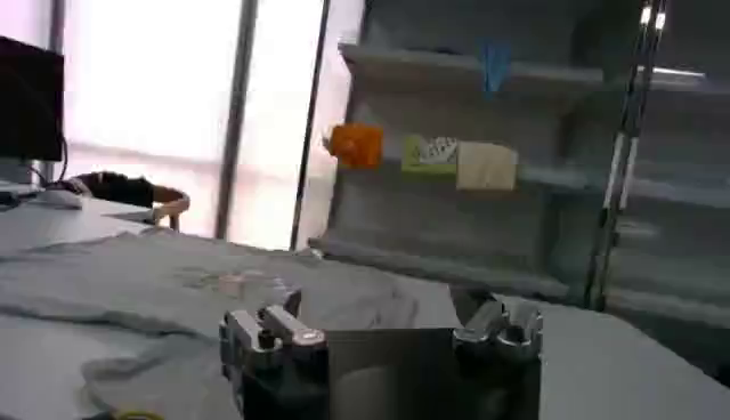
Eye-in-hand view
In this image, the depth of the shirt seen at (172, 285) is roughly 1.8 feet.
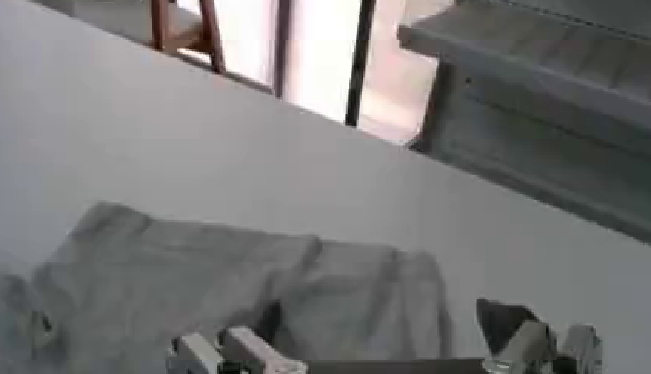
In this image, the depth of point (554, 139) is roughly 3.6 feet.
